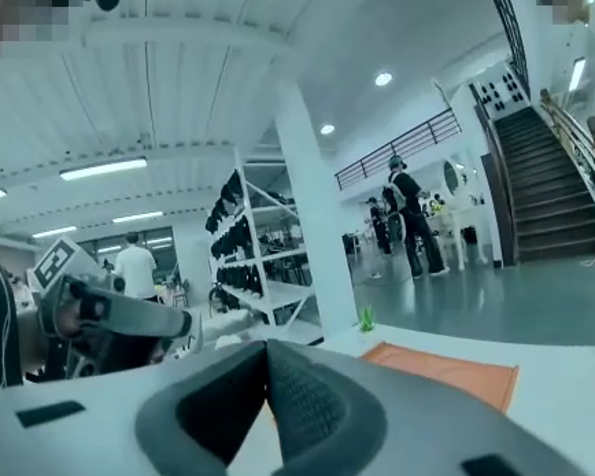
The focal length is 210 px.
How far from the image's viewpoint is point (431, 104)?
5045mm

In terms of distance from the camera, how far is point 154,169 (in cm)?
292.1

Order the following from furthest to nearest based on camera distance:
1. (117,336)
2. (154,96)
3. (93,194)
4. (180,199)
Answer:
(180,199)
(93,194)
(154,96)
(117,336)

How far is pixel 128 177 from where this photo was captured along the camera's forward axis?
2.83 metres

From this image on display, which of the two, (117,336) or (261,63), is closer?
(117,336)

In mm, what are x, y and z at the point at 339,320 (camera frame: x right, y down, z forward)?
(360, 685, 1672)

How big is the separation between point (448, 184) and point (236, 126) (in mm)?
3213

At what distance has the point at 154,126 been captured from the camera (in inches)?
78.33

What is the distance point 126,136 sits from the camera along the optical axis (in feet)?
6.30

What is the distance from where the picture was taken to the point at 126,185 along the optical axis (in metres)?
3.08

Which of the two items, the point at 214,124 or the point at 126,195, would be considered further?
the point at 126,195

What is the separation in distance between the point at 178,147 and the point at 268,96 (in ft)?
5.15

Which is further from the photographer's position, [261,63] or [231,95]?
[231,95]

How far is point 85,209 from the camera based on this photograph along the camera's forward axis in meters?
3.14

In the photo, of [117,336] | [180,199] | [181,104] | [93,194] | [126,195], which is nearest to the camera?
[117,336]

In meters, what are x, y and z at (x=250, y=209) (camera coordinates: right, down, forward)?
(-0.373, -0.231, 1.604)

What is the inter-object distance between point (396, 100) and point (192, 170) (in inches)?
251.59

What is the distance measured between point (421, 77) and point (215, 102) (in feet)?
20.47

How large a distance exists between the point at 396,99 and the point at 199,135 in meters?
6.28

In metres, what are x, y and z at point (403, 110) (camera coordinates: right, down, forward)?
(3.386, -3.916, 5.640)

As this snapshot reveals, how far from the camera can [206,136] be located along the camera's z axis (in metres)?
2.58

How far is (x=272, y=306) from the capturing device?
5.467ft

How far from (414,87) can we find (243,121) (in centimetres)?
590.9
